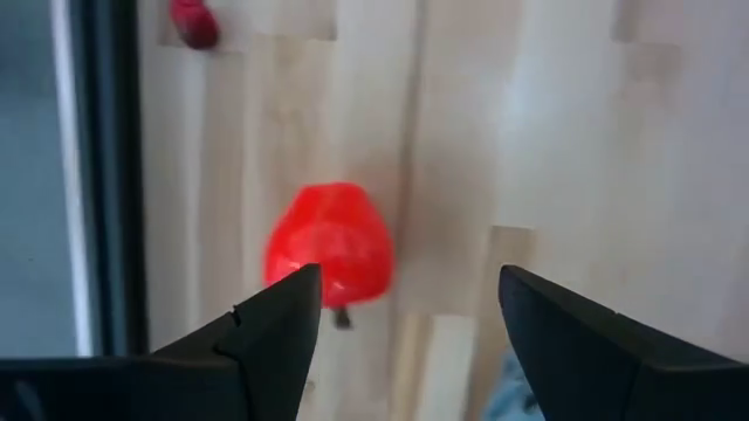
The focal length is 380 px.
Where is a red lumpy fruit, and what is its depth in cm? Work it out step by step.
Location: (330, 244)
Edge pixels: (280, 217), (391, 281)
Size in pixels = sqrt((391 - 280)^2 + (281 - 217)^2) = 128 px
Real size ≈ 5.6 cm
Distance from the camera = focal length * real size / size in pixels = 380 * 5.6 / 128 = 16.6 cm
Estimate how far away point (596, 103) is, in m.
0.19
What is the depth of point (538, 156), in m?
0.19
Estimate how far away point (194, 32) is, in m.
0.17
